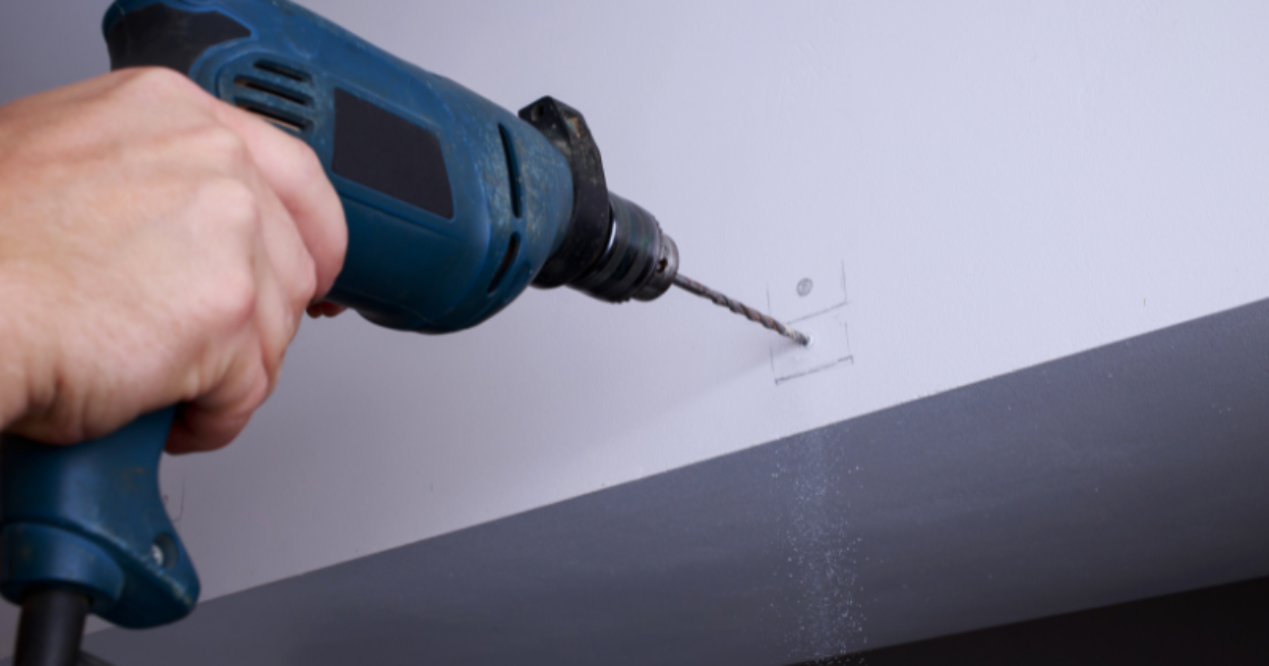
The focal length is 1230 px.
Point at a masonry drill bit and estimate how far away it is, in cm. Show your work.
Pixel: (741, 310)
Endpoints: (674, 276), (809, 343)
Apparent span = √((809 - 674)² + (343 - 276)²) = 151 px
Actual span ≈ 7.2 cm
Depth = focal length × actual span / apparent span = 1230 × 7.2 / 151 = 58.6 cm
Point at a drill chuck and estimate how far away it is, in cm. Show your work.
Pixel: (632, 257)
Endpoints: (611, 302), (651, 214)
Apparent span = √((651 - 611)² + (302 - 214)²) = 97 px
Actual span ≈ 4.1 cm
Depth = focal length × actual span / apparent span = 1230 × 4.1 / 97 = 52.0 cm
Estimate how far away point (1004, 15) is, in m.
0.584
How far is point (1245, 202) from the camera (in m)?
0.509
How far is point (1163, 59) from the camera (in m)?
0.539
